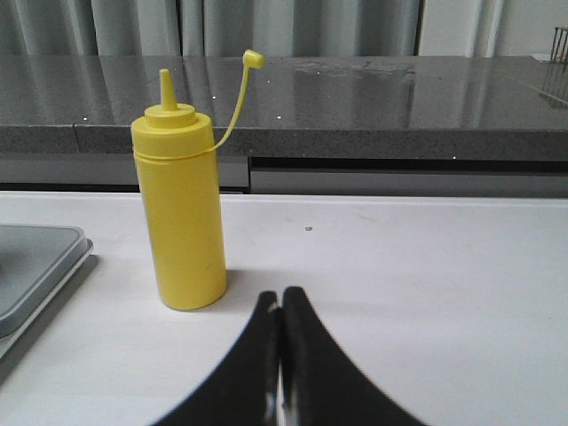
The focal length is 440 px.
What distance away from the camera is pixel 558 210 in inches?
21.58

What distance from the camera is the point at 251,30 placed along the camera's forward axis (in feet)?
3.775

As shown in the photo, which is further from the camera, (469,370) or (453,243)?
(453,243)

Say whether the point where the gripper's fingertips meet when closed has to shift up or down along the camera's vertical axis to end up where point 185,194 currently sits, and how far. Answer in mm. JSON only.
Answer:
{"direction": "up", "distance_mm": 38}

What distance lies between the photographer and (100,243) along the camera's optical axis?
1.630ft

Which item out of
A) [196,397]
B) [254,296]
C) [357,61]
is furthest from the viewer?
[357,61]

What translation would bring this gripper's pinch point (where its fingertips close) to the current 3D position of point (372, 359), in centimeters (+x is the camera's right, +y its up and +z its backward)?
(6.6, -8.8, -21.9)

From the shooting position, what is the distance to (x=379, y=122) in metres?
0.572

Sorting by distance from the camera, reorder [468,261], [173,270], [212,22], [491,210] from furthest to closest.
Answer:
[212,22], [491,210], [468,261], [173,270]

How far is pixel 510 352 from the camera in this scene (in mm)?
340

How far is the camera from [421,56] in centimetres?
107.1

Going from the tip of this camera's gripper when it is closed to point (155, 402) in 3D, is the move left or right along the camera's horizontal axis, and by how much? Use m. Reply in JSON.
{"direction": "left", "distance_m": 0.089}

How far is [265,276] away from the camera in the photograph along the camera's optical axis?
43.3 centimetres

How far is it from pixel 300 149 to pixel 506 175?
271mm

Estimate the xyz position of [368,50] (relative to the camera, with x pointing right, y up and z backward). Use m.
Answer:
(0.225, 0.393, -1.130)

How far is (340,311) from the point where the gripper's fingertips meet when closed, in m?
0.280

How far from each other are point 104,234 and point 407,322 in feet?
1.148

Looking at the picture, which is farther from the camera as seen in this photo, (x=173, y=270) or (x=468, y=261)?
(x=468, y=261)

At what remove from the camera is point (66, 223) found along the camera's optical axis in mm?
542

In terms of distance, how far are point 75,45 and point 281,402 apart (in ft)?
4.183

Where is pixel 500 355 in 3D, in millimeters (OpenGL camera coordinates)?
(167, -117, -337)

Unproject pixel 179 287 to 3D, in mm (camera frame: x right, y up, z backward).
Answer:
(-87, -73, -374)

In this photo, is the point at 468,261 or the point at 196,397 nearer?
the point at 196,397

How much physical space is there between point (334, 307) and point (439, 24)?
2.995 ft

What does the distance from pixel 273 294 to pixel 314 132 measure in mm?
456

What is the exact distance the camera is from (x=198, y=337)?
0.358m

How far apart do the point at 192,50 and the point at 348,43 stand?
0.398 m
